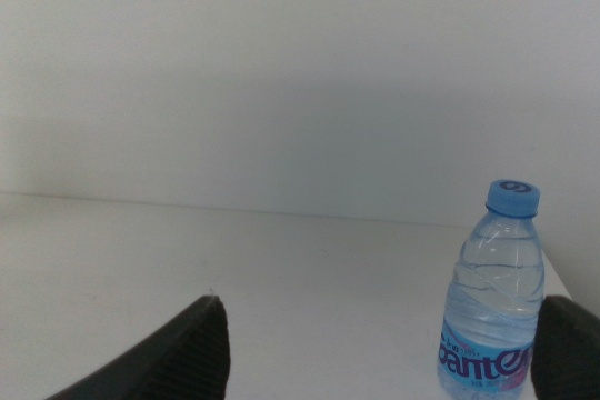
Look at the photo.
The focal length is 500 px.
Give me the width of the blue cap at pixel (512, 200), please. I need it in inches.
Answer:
1.2 in.
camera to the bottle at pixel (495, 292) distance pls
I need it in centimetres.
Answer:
32.8 cm.
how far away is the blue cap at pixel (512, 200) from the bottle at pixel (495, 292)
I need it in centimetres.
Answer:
6.3 cm.
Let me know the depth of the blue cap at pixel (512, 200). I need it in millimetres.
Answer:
311 mm.
